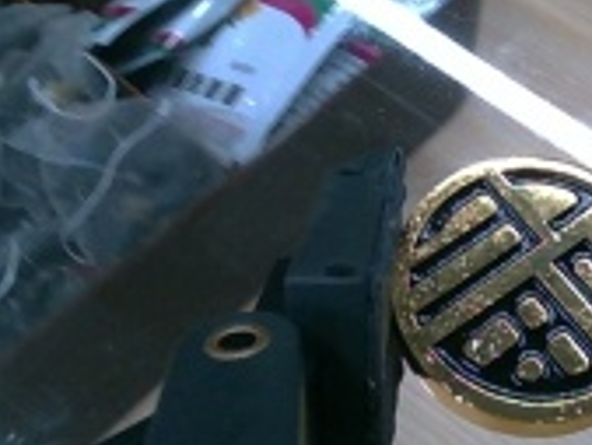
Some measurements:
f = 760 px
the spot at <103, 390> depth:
21.1 cm
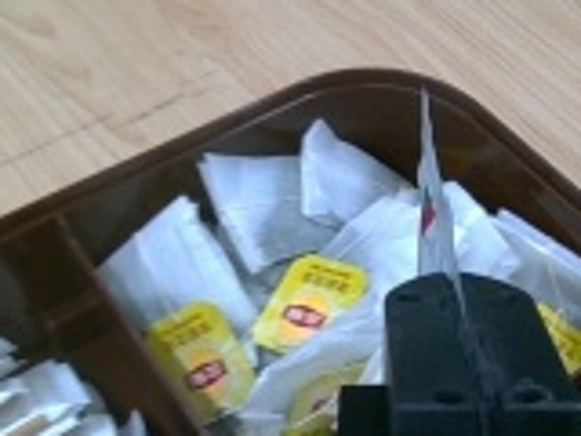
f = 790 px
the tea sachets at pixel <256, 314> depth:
23.3 cm
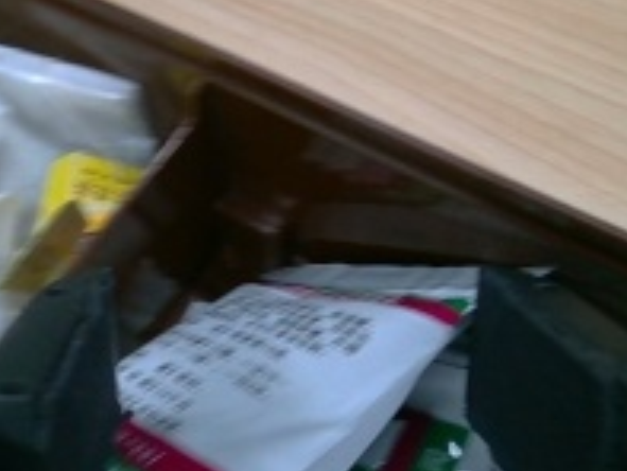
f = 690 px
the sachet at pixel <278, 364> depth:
11.7 cm
